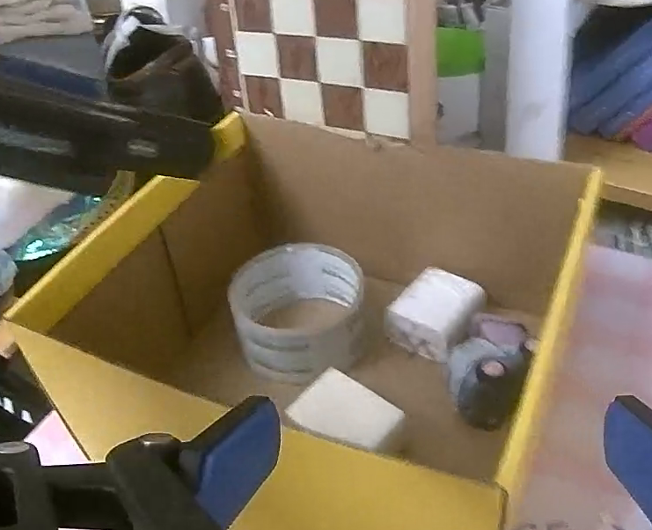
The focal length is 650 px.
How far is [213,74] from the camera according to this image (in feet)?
1.669

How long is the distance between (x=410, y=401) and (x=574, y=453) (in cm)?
9.8

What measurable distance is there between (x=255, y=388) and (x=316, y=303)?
81 millimetres

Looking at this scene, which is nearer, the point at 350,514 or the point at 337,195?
the point at 350,514

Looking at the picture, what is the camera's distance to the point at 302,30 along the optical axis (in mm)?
388

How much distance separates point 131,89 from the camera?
0.473 meters

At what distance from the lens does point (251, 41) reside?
41.3 centimetres

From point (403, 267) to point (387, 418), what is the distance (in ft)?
0.450

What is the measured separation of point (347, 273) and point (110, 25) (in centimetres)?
31.4

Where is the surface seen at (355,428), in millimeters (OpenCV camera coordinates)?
(14, 83, 327)

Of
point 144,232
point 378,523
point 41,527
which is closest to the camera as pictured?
point 41,527

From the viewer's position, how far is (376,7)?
354 mm

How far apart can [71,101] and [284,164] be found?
0.286m

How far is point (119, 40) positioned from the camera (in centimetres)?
50.2

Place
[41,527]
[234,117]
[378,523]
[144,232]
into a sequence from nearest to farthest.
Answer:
[41,527]
[378,523]
[144,232]
[234,117]

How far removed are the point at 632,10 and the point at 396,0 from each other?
0.231 m

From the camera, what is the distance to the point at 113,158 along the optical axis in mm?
167

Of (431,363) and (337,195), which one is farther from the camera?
(337,195)

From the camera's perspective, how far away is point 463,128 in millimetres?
557

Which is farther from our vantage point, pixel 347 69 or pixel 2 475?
pixel 347 69

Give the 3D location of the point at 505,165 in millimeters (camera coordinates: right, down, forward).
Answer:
(101, -57, 359)

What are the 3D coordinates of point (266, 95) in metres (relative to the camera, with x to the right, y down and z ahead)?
(-0.042, -0.113, 0.432)

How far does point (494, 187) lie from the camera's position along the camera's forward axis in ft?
1.221
